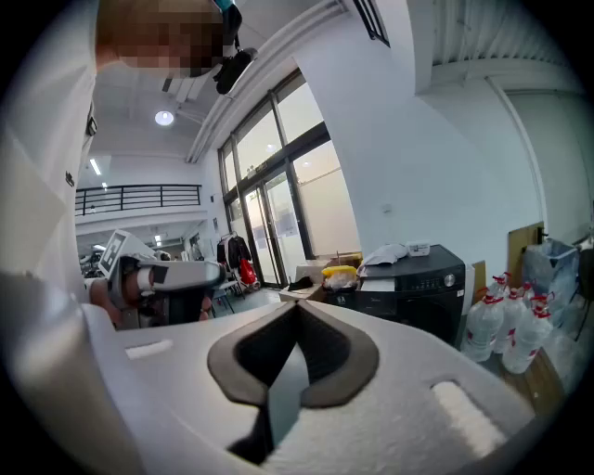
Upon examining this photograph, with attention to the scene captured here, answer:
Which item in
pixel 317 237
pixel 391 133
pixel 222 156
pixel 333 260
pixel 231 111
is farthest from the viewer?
pixel 222 156

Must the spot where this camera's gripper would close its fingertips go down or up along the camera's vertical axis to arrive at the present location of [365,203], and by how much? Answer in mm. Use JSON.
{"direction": "up", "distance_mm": 407}

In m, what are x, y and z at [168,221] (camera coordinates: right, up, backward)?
(-3.948, 0.429, -3.484)

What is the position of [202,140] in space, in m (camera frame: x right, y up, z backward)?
(-2.788, 2.847, -3.302)

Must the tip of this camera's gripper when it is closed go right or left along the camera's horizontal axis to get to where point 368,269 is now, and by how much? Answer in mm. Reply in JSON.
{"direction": "right", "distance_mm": 486}

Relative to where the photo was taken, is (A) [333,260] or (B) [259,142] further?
(B) [259,142]

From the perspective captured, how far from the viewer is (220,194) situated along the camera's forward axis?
3945 millimetres

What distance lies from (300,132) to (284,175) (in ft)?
2.727

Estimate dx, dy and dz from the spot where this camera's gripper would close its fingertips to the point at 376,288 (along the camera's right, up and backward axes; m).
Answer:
(0.432, -0.226, -0.548)

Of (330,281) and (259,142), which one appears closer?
(330,281)

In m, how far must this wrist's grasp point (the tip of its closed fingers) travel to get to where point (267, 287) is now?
3.417

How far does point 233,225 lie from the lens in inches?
152.78

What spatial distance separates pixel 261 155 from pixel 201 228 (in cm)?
380.2

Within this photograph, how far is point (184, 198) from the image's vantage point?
3910mm

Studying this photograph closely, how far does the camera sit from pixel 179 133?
3.090 meters

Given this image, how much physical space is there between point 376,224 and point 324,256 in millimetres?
1042

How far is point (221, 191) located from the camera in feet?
13.018

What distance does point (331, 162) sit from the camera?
194.0 centimetres

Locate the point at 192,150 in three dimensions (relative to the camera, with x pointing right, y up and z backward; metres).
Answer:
(-3.348, 2.747, -3.562)

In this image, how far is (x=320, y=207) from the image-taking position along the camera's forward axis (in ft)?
7.131

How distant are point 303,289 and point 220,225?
3.311 m

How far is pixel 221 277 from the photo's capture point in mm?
143

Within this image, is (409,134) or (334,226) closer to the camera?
(409,134)

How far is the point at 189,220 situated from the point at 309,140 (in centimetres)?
439.8

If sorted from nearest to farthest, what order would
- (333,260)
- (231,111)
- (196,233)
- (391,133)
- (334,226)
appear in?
(391,133) < (333,260) < (334,226) < (231,111) < (196,233)

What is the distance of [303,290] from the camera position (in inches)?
64.34

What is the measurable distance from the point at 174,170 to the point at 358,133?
5379 millimetres
